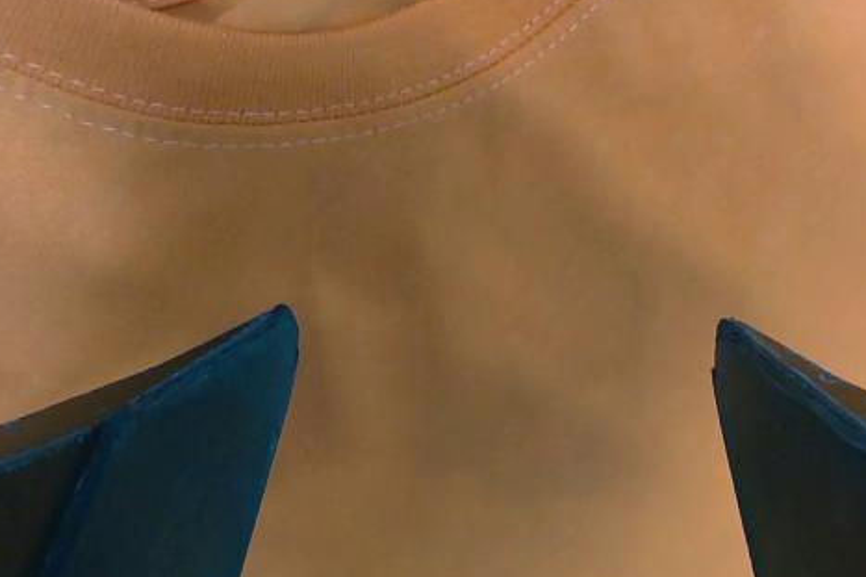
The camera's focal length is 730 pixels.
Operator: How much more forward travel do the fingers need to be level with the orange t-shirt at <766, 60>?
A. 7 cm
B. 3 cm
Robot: A.
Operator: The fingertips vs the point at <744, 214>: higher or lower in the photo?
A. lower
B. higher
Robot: A.
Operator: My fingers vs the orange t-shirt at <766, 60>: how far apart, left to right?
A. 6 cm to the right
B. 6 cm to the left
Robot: A.
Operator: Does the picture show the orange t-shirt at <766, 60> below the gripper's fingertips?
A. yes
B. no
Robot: B.
